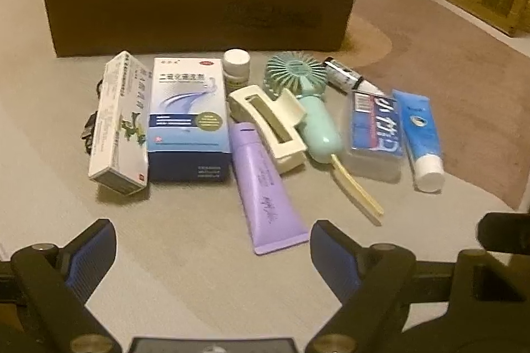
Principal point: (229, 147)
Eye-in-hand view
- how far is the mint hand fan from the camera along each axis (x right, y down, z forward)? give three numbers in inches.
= [3.3, -0.9, 14.8]
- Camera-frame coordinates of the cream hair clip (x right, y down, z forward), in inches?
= [1.9, 0.0, 14.4]
